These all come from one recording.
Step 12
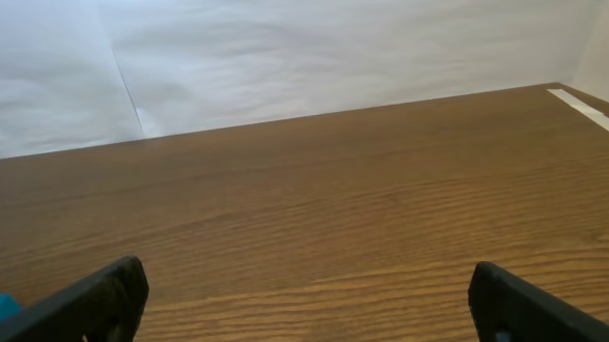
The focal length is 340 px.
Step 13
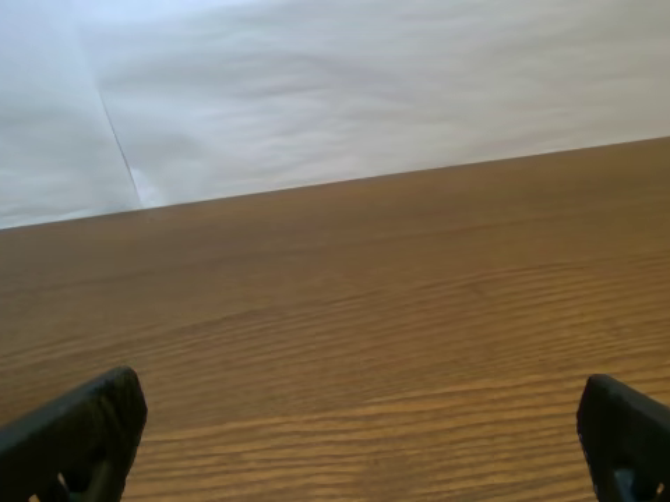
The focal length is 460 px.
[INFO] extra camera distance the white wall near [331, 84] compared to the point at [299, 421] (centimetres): 26.4
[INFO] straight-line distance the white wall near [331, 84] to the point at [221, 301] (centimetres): 30.7
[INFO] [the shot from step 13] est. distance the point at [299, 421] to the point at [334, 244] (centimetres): 22.7
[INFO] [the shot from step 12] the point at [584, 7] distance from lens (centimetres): 59.4
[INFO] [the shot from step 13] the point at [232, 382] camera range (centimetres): 34.4
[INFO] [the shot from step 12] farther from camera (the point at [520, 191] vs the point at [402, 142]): point at [402, 142]
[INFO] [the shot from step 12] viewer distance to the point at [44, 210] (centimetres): 45.7
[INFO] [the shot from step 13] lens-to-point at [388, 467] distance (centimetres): 26.9
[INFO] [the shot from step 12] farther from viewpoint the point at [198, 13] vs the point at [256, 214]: point at [198, 13]
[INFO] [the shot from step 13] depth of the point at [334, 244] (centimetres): 49.7
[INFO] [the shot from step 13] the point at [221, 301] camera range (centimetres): 43.4
